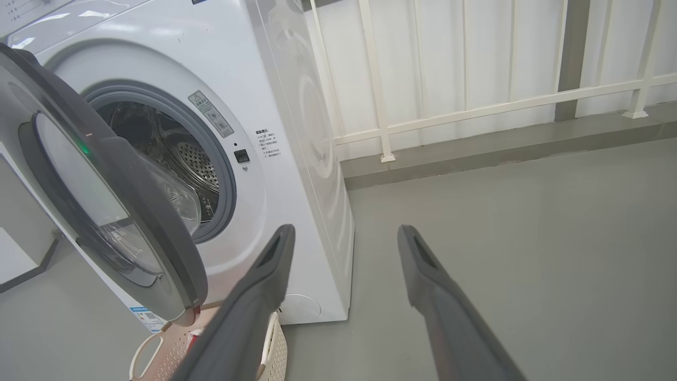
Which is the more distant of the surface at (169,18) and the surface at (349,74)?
the surface at (349,74)
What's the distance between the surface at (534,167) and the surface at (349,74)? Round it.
0.87 m
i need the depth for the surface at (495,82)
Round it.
1.14 m
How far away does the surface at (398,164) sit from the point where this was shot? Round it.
1.21 m
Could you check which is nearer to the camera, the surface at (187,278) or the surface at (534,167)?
the surface at (187,278)
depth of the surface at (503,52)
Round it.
1.08 m
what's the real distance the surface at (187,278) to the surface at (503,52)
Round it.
1.37 m
